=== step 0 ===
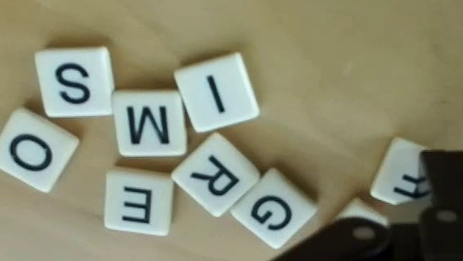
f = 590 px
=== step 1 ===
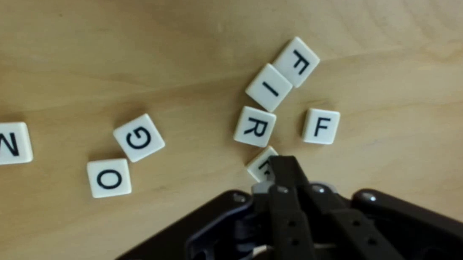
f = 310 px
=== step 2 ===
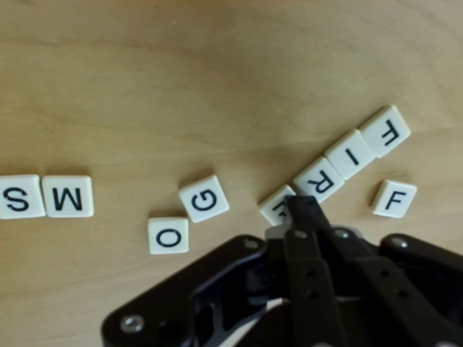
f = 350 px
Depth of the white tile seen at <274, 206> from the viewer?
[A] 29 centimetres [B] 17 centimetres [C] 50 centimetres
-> [B]
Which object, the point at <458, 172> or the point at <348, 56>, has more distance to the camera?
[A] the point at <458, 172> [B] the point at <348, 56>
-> [A]
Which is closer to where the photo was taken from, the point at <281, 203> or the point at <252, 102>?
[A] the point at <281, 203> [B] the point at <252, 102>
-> [B]
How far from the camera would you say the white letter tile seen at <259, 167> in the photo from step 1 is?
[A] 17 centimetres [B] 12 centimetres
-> [A]
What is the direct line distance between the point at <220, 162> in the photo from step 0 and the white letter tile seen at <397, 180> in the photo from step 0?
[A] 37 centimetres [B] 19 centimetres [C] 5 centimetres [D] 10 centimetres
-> [C]
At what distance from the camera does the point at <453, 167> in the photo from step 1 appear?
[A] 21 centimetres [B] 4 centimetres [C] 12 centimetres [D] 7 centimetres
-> [A]
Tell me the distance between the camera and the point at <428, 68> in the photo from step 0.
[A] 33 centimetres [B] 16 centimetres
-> [B]
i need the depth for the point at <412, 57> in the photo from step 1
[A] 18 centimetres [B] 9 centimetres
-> [A]
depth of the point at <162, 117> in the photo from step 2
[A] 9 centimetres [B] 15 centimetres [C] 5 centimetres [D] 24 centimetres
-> [B]
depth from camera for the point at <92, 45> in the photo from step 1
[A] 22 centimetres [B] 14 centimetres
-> [B]
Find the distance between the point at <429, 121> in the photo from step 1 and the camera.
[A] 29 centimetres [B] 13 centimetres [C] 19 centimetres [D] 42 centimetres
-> [C]
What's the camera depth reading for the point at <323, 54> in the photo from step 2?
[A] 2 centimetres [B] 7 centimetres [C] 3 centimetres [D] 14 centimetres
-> [D]
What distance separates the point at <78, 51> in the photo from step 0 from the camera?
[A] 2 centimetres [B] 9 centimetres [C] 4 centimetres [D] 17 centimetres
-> [D]
